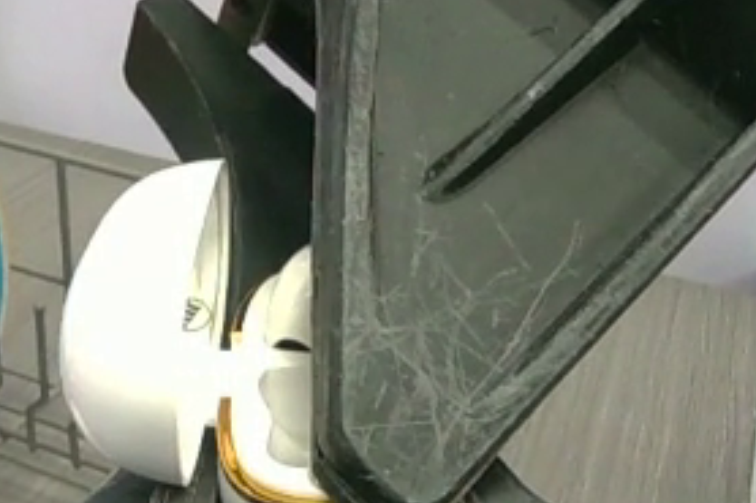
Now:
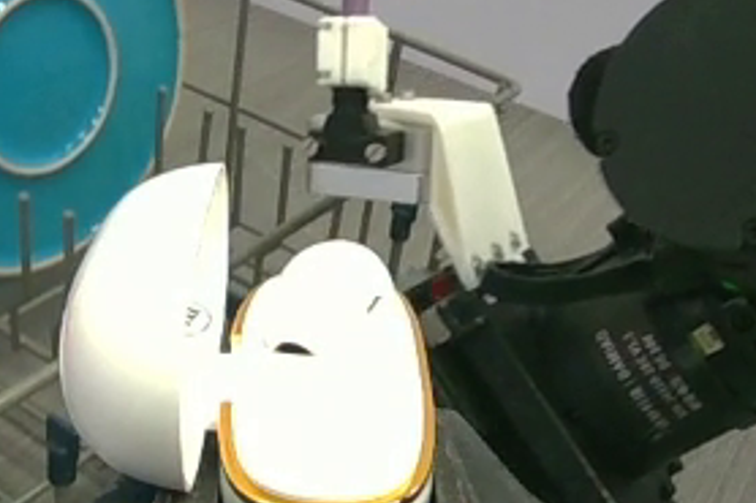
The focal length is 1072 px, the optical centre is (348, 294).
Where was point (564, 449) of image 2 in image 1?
out of view
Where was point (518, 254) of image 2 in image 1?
hidden
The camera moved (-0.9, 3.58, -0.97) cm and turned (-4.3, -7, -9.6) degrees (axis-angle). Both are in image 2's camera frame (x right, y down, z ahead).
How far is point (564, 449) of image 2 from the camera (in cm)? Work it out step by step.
Same point in image 1: out of view, so can't triangulate
Depth: about 26.9 cm
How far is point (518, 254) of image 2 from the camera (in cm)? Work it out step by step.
Same point in image 1: hidden, so can't triangulate
Depth: about 31.5 cm
